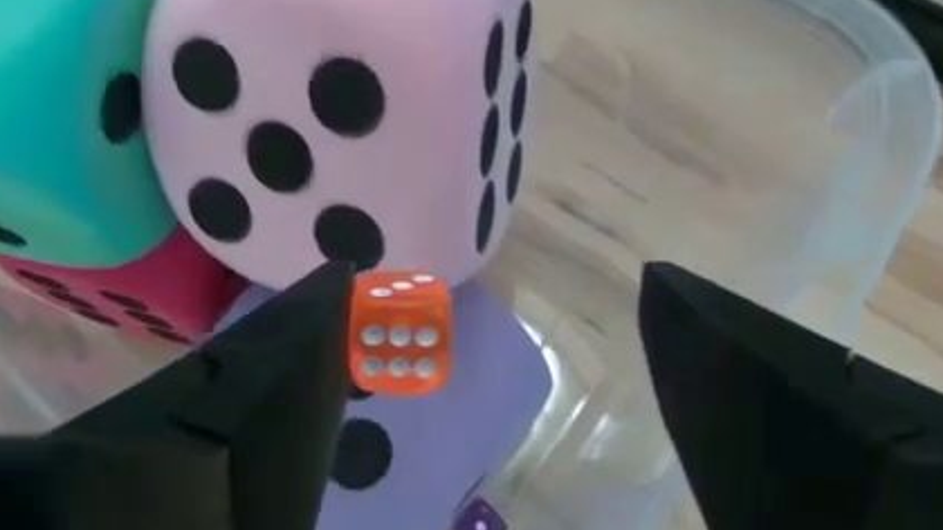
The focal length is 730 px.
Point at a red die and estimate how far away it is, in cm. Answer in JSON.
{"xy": [162, 297], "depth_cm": 21.9}
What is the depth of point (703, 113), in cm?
31.6
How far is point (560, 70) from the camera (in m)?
0.330
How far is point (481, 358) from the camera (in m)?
0.192
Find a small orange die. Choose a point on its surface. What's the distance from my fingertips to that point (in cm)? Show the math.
Where the fingertips would meet: pixel (500, 288), depth: about 10.9 cm
Small orange die: pixel (400, 311), depth: about 10.7 cm
Forward = object depth - fingertip depth = 10.7 - 10.9 = -0.2 cm
Right of the fingertips: about -1.5 cm
Down from the fingertips: about 0.3 cm
Straight-line distance = sqrt(forward^2 + right^2 + down^2) = sqrt((-0.2)^2 + (-1.5)^2 + 0.3^2) = 1.5 cm
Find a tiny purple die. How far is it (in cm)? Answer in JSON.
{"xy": [481, 528], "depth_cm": 24.1}
